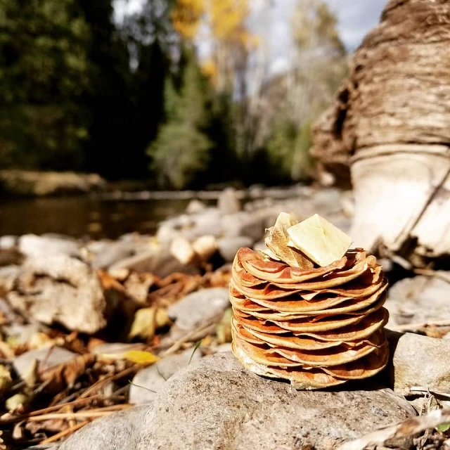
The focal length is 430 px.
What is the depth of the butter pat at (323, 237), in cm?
14.3
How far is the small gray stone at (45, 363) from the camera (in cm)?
22.8
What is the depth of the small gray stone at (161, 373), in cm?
20.4
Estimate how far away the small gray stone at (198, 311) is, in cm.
28.8
